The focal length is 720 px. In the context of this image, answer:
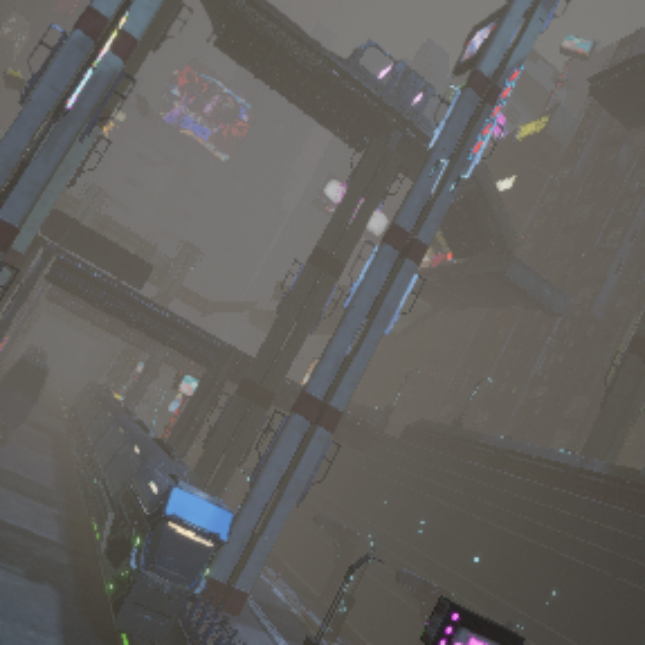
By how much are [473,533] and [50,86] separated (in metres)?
29.4

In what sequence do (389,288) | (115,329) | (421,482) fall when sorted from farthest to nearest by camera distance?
1. (115,329)
2. (421,482)
3. (389,288)

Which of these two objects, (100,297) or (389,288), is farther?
(100,297)

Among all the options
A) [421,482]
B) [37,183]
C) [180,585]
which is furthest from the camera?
[421,482]

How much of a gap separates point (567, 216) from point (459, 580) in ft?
132

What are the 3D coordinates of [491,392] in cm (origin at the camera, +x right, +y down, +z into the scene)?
(1497, 627, 6221)

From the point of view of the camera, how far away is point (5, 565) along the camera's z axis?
27155mm

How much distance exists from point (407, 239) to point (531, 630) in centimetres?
1873

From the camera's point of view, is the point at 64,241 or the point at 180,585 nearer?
the point at 180,585

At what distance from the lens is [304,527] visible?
184 ft

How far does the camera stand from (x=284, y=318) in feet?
142

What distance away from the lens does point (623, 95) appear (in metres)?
51.7

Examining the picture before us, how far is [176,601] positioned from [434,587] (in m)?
16.2

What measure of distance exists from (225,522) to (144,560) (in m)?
2.99

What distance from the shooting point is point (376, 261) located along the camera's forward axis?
33.8 m

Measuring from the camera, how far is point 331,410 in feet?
108

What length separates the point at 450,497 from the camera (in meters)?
41.5

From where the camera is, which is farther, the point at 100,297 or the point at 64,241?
the point at 64,241

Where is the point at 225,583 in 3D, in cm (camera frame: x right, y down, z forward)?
(-412, 1141, 3096)

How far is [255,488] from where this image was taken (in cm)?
3166

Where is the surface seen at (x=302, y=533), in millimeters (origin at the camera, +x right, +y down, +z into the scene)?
(-1444, 16747, 55880)

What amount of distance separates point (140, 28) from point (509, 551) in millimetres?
29180

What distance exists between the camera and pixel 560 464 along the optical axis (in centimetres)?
3579
